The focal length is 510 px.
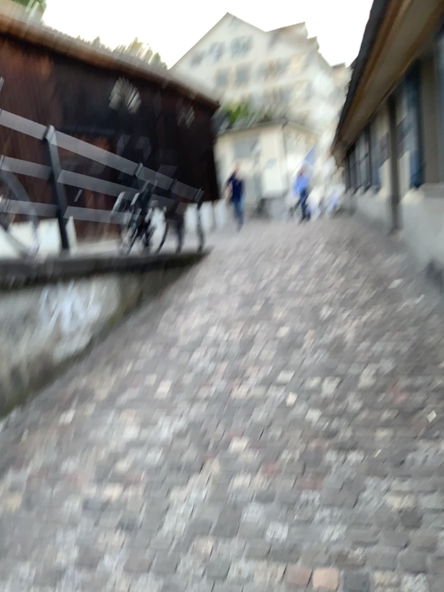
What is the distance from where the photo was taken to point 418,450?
95.4 inches

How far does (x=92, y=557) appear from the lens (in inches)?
77.0

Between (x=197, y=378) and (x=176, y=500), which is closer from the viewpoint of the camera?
(x=176, y=500)

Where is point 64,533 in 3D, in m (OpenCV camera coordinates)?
(-0.66, 0.99, 2.11)

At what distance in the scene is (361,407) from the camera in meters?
2.91

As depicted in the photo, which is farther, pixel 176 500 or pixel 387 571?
pixel 176 500

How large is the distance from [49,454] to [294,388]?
152cm

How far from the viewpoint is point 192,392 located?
133 inches

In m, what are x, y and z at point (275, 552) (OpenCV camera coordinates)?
(0.20, 0.94, 1.87)

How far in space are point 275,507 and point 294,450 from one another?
46 centimetres

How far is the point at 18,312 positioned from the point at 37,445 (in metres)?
0.93

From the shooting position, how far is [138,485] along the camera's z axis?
2.39 meters

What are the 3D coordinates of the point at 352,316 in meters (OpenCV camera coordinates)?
(1.17, 0.19, 4.54)

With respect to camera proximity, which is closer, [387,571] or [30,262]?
[387,571]

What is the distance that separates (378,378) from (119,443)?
1.66 meters

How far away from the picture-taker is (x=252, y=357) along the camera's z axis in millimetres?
3895

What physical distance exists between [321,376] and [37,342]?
1999mm

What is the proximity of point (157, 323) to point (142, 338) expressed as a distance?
1.17 ft

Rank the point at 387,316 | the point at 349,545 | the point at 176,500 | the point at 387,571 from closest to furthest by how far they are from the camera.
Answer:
1. the point at 387,571
2. the point at 349,545
3. the point at 176,500
4. the point at 387,316

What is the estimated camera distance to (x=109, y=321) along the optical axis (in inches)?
191

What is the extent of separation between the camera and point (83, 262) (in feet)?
13.9

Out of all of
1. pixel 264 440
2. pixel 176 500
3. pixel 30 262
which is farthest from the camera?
pixel 30 262

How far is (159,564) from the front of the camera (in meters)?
1.88
